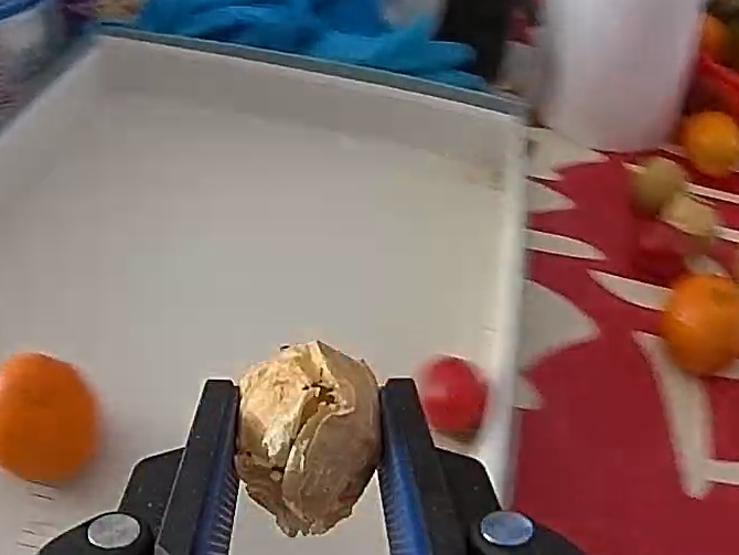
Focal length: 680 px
- Which way must the camera pan, left or right, for the white tray seen at x=213, y=185 to arrive at the middle of the frame?
= left
- Would the NumPy slice img[:, img.shape[1] // 2:] include the part of the white tray seen at x=213, y=185?
= no
